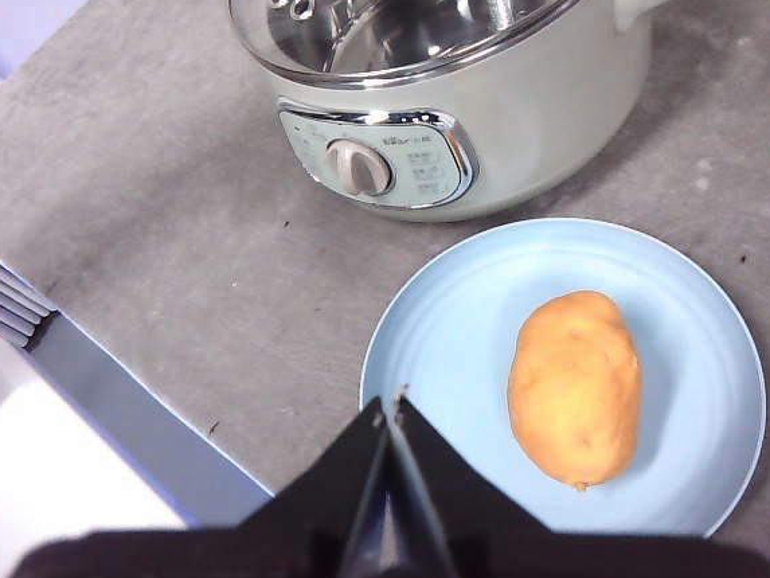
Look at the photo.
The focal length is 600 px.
In an upside-down mirrored copy of this picture, flipped only top to bottom, which half holds the orange-brown potato at x=574, y=385: left or right? Answer: right
For an observer way out past the orange-brown potato at x=574, y=385 and the lid at x=374, y=49, facing the camera, which would be the foreground object, the lid at x=374, y=49 or the orange-brown potato at x=574, y=385? Answer: the lid
Between the lid at x=374, y=49 and the orange-brown potato at x=574, y=385, which has the larger pixel column number, counting from the image's left edge: the orange-brown potato at x=574, y=385 or the lid at x=374, y=49? Answer: the orange-brown potato
Pulled directly away from the camera, would the orange-brown potato at x=574, y=385 lead the way ahead of the lid at x=374, y=49? Answer: no
